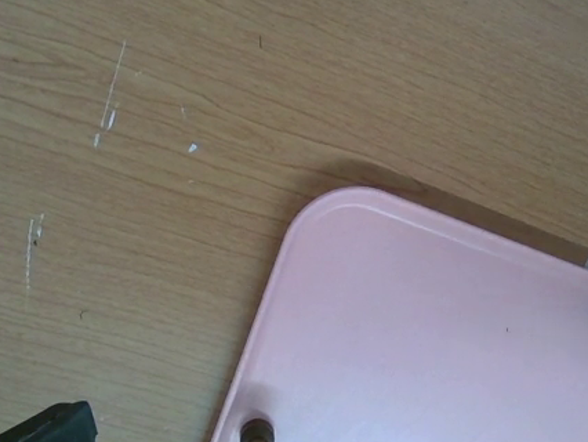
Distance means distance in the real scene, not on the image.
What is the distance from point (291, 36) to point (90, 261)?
0.13m

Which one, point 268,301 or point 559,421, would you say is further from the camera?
point 559,421

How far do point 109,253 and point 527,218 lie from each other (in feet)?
0.65

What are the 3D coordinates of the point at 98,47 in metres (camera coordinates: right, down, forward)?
(-0.081, -0.072, 0.236)

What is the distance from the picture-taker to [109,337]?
250mm

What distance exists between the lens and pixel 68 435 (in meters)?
0.09

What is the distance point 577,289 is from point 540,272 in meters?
0.02

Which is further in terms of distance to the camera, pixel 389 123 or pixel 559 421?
pixel 559 421

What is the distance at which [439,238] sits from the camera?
0.25 meters

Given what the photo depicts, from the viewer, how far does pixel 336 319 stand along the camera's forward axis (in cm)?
25.5

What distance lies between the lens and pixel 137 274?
0.25 metres

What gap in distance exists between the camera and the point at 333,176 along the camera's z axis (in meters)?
0.25

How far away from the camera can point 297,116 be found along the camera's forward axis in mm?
245

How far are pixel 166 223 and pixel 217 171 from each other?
0.03 meters

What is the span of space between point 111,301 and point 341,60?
15.0cm

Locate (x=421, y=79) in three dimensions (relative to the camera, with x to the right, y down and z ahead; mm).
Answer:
(59, -65, 248)

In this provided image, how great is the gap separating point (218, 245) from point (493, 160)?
13.6 cm

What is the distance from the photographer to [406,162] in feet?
0.83

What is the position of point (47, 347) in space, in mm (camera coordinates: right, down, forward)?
(-110, 57, 249)

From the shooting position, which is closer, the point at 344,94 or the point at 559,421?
the point at 344,94

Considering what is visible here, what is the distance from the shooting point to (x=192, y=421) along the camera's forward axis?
25.8cm
